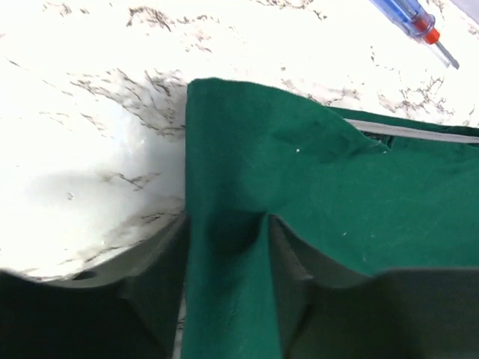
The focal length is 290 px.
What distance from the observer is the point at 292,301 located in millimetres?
80

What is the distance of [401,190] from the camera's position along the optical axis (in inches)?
11.30

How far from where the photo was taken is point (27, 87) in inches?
5.74

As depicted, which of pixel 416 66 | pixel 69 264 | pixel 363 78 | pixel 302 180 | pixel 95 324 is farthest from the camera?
pixel 416 66

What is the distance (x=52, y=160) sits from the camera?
157 millimetres

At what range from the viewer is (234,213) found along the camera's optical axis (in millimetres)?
174

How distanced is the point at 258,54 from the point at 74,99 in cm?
12.6

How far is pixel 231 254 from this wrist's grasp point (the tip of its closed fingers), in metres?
0.04

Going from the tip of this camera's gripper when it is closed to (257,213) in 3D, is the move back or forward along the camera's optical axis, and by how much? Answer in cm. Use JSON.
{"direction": "forward", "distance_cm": 3.5}

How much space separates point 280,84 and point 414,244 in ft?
0.73

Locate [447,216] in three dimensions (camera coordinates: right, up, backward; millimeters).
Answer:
(224, -36, -316)

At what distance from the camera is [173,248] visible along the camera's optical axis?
111 mm

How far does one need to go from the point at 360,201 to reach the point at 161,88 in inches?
7.75

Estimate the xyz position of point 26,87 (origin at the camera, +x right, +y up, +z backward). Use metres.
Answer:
(-0.108, 0.048, -0.145)

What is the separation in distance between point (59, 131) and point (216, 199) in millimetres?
92

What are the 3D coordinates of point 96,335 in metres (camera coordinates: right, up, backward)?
(-0.029, -0.031, -0.058)

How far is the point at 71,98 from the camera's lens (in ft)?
0.51

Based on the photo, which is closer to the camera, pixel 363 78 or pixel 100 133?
pixel 100 133

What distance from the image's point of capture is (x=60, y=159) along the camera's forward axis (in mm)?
159

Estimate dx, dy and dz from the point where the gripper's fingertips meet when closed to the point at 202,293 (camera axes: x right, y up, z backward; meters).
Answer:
(-0.017, -0.047, -0.026)

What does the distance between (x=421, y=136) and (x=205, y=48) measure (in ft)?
0.73

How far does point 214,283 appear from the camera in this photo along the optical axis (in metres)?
0.18

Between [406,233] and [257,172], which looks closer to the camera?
[257,172]

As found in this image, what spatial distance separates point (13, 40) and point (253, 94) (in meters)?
0.12

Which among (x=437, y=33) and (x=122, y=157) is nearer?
(x=122, y=157)

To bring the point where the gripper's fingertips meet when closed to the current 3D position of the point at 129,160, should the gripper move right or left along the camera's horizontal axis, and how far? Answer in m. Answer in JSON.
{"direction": "left", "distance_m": 0.062}

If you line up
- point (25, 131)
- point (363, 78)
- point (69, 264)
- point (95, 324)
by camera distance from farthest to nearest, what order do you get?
point (363, 78), point (69, 264), point (25, 131), point (95, 324)
